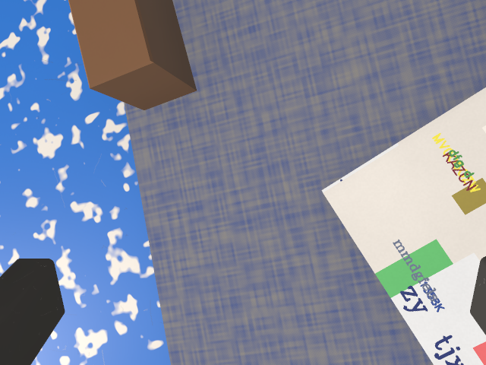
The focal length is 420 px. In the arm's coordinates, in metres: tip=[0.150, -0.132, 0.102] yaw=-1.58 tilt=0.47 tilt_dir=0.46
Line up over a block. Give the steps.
Block: pixel (133, 50)
Going straight down, the gripper lands at: (299, 250)
Gap right in the picture: about -0.047 m
Gap up in the picture: about 0.067 m
Picture right, in the arm's axes = (cos(yaw), sin(yaw)) = (cos(-1.58), sin(-1.58)) = (-0.009, -1.000)
Picture up, in the arm's axes = (-sin(yaw), cos(yaw)) = (1.000, -0.009)
Move = gap right * picture right + gap up * picture up = -0.047 * (-0.009, -1.000) + 0.067 * (1.000, -0.009) = (0.067, 0.046) m
Target = tip + move = (0.150, -0.132) + (0.067, 0.046) = (0.217, -0.086) m
Distance to move = sqrt(0.067^2 + 0.046^2) = 0.081 m
Lined up before the move (within 0.02 m)? 0.081 >= 0.02, so no
